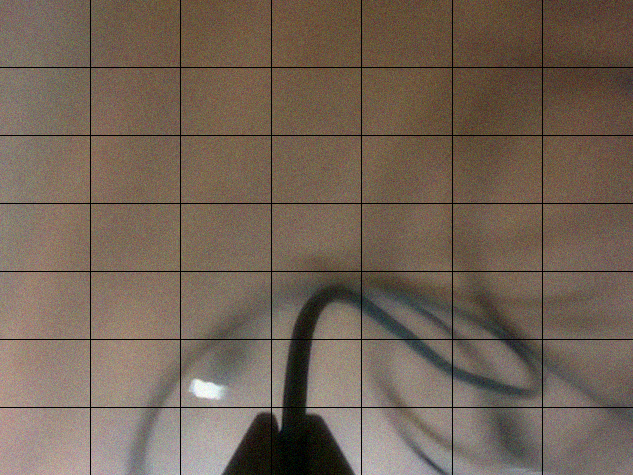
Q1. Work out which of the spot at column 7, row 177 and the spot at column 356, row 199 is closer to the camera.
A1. The spot at column 356, row 199

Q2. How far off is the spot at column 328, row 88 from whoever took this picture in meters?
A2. 0.323 m

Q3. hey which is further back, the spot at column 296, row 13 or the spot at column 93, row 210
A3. The spot at column 93, row 210

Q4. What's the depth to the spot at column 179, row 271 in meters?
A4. 0.369 m

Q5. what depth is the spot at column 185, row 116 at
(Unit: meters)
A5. 0.377 m

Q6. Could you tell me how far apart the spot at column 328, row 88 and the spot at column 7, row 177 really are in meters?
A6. 0.303 m

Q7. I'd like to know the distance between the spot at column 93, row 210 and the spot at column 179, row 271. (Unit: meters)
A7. 0.109 m

